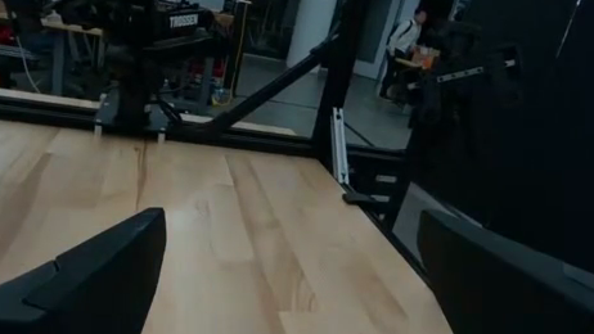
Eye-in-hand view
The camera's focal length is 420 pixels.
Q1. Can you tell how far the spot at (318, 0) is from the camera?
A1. Approximately 186.0 inches.

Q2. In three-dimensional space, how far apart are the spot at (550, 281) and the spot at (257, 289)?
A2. Approximately 14.5 inches.

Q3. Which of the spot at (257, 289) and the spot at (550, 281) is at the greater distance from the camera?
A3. The spot at (257, 289).

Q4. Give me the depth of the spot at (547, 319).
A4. Approximately 2.8 inches.

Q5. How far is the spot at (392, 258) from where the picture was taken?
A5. Approximately 21.3 inches.

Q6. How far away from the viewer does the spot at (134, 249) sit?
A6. Approximately 3.3 inches.

